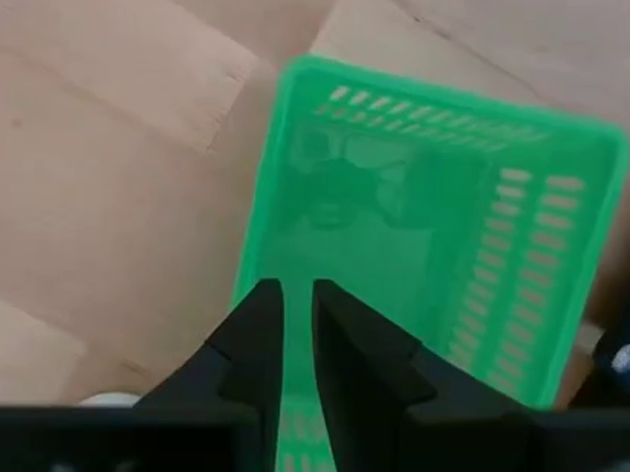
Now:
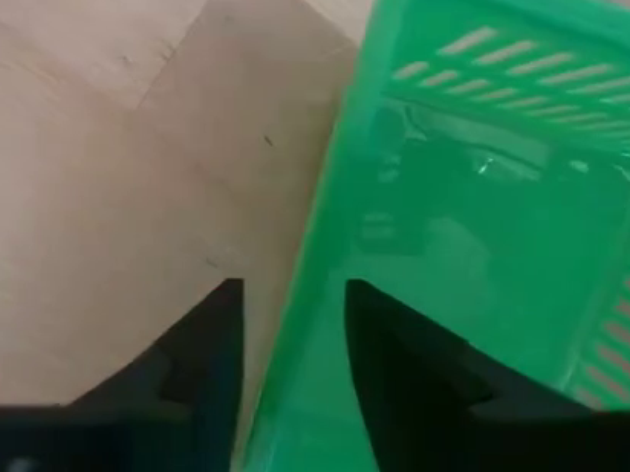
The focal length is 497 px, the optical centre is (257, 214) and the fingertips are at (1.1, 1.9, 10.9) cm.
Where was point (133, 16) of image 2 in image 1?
[200, 100]
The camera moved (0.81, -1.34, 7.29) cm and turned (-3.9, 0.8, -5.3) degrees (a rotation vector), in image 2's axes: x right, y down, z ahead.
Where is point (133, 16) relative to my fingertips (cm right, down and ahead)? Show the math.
In image 1: (200, 100)
Lens distortion: small
Corrected for the turn = (200, 100) rotated by (3.9, -0.8, 5.3) degrees = (204, 58)
Parallax in x = 204 - 133 = 71 px
Pixels from centre = 204 - 257 = -53 px
Depth = (focal length * move right - pixels from centre * move ahead) / parallax = (497 * 0.81 - (-53) * 7.29) / 71 = (402.57 - (-386.37)) / 71 = 788.94 / 71 = 11.1 cm
Right of the camera = (x - centre x) * depth / focal length = (133 - 257) * 11.1 / 497 = -2.8 cm
Down from the camera = (y - centre y) * depth / focal length = (16 - 214) * 11.1 / 497 = -4.4 cm
From the fingertips = (right, down, depth) - fingertips = (-2.8, -4.4, 11.1) - (1.1, 1.9, 10.9) = (-3.9, -6.3, 0.2) cm
Between the fingers? no
